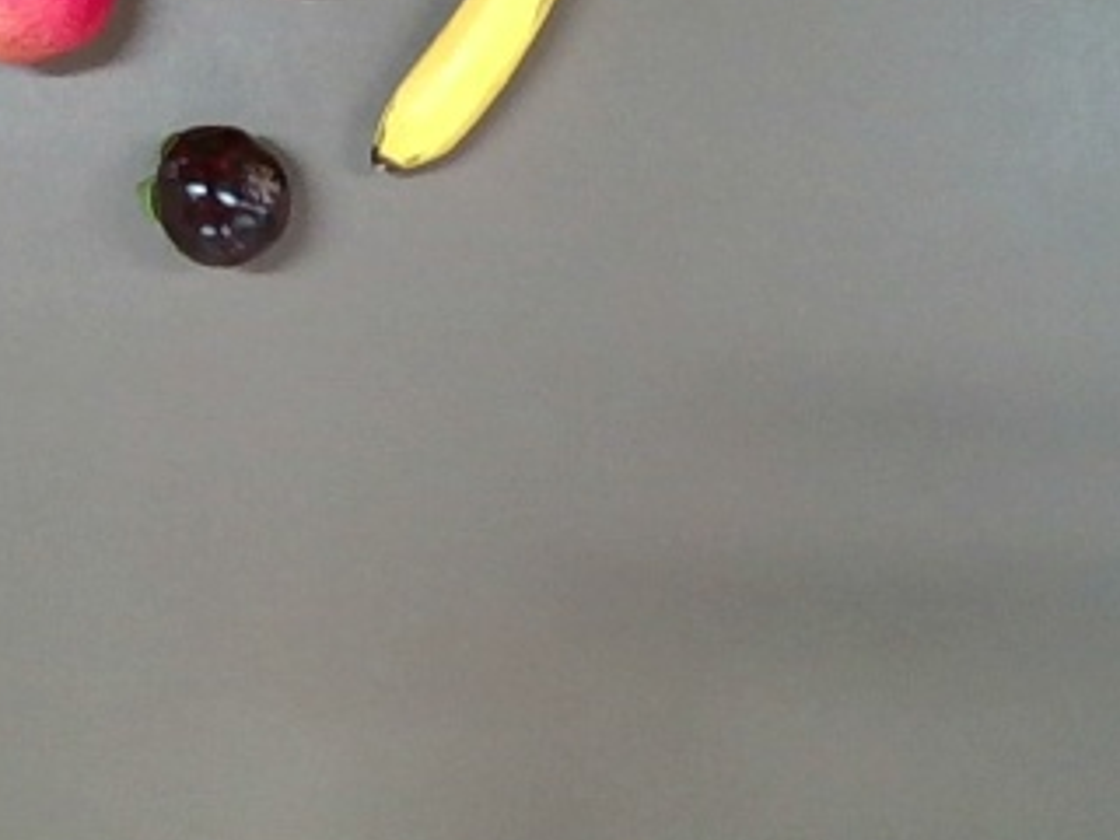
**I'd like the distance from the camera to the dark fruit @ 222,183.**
568 mm.

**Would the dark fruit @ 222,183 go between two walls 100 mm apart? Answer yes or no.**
Yes.

